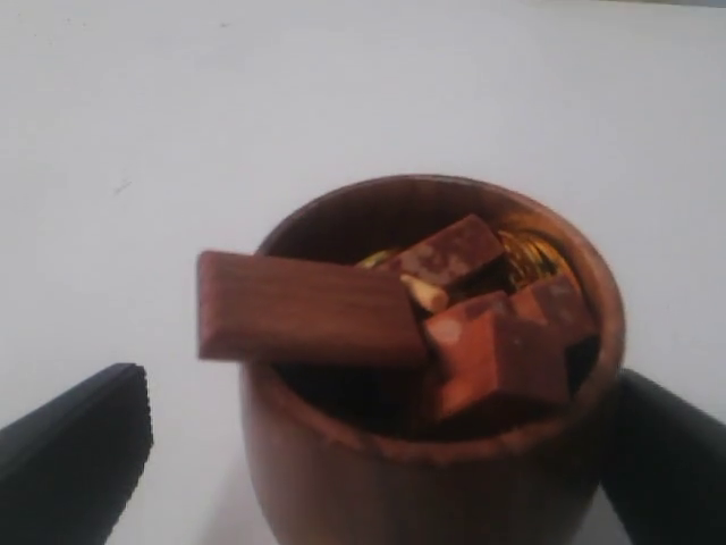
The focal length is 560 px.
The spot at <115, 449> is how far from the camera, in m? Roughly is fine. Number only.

0.10

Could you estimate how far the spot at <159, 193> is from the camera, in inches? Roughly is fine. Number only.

10

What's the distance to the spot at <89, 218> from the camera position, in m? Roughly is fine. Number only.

0.25

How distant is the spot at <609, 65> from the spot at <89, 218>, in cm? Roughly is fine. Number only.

33

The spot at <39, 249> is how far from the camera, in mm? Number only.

232

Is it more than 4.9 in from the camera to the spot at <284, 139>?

Yes.

